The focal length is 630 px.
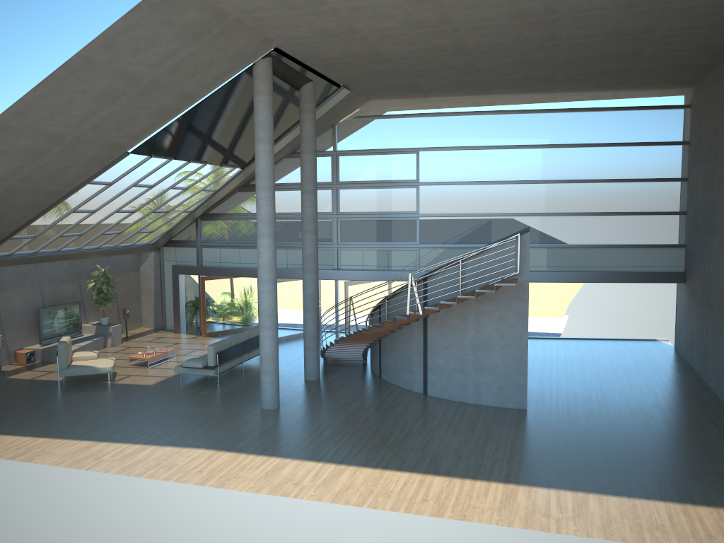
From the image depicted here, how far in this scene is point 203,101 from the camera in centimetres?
1252

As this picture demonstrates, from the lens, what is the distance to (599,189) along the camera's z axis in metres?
17.2

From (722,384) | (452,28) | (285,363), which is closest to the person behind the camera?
(452,28)

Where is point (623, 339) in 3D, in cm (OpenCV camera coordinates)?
(800, 209, 1920)

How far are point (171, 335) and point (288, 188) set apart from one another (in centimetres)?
633

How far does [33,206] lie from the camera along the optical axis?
527 inches

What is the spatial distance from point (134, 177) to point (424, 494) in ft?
32.6

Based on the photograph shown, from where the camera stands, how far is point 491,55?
12.8 meters

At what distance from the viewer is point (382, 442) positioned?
10.8 metres

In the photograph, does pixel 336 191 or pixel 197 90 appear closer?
pixel 197 90

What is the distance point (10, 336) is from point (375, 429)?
435 inches

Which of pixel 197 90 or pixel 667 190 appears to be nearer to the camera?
pixel 197 90

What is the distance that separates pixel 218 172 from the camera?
1705 centimetres

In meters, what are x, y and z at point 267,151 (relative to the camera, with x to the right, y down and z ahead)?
(-1.84, -2.34, 12.23)

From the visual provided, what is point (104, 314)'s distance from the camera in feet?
63.0

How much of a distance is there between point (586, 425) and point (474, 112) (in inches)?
368

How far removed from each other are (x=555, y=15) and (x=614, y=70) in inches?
188

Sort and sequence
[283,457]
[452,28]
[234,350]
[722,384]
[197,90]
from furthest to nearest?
1. [234,350]
2. [722,384]
3. [197,90]
4. [452,28]
5. [283,457]

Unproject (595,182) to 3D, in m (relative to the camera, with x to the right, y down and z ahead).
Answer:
(6.38, -2.42, 17.13)

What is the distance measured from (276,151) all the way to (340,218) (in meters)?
2.69

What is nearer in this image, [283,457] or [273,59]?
[283,457]

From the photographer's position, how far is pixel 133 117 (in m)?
11.8

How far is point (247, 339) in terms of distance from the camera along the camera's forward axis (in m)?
16.0
